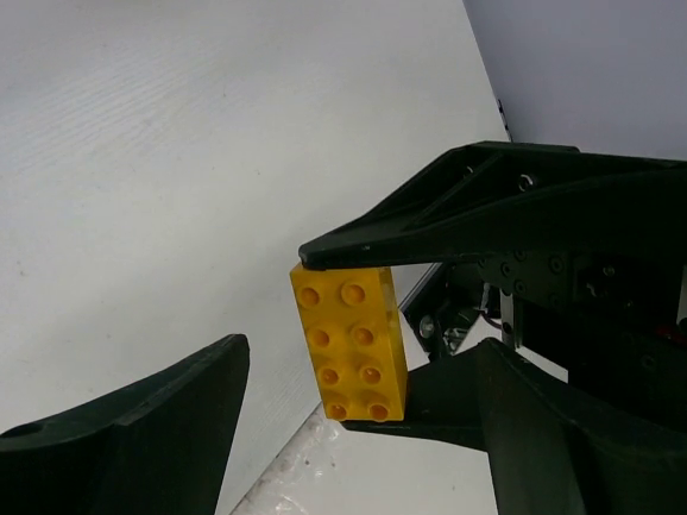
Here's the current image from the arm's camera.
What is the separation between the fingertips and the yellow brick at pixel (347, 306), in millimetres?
16
